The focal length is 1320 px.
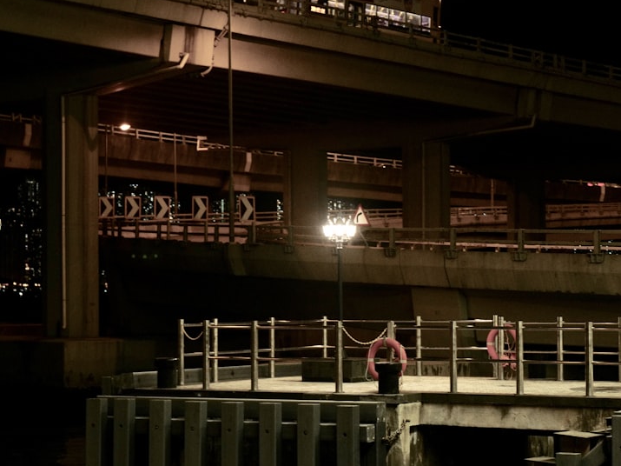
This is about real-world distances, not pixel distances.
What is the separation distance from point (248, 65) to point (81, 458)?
2241 cm

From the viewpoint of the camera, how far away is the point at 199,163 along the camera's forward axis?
75.8 m

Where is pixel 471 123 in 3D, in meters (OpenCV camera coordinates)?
(7.30, -4.95, 60.27)

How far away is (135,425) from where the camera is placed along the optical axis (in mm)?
16534

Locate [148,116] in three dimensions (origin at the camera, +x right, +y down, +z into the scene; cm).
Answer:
(-750, -539, 6122)

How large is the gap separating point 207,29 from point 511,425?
104 ft

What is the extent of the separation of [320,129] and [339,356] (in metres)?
46.2

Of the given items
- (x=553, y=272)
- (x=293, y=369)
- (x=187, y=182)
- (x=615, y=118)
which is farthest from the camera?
(x=187, y=182)

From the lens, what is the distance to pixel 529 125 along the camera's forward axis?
58705mm

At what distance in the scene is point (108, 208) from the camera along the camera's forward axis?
66.0 meters

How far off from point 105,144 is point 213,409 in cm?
5426

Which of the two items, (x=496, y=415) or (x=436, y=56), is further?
(x=436, y=56)

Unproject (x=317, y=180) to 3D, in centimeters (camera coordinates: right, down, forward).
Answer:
(33, -252, 6362)

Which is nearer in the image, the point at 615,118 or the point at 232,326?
the point at 232,326

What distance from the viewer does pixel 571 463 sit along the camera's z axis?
45.1 ft

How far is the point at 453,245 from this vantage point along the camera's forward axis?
1676 inches

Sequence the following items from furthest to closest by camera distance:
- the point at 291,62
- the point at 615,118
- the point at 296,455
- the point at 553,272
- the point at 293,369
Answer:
the point at 615,118, the point at 291,62, the point at 553,272, the point at 293,369, the point at 296,455

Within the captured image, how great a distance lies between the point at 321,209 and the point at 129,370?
2112 centimetres

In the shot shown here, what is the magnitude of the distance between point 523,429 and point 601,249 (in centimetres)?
2237

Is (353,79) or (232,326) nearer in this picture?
(232,326)

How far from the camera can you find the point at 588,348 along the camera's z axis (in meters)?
16.5

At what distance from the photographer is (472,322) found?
1883 centimetres

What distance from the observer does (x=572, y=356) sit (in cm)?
4014
